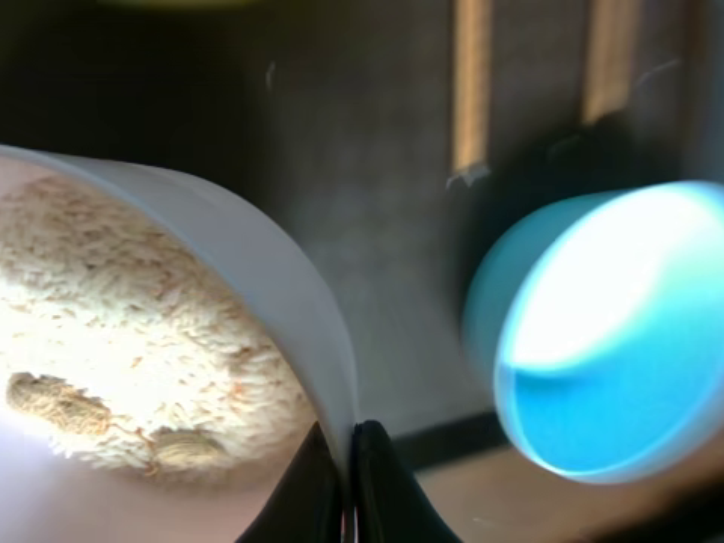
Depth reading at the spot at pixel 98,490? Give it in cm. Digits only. 12.7
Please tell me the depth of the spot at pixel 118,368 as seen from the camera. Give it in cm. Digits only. 12.4
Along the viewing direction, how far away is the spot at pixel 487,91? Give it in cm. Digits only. 18.9
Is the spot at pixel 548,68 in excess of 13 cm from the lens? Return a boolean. True
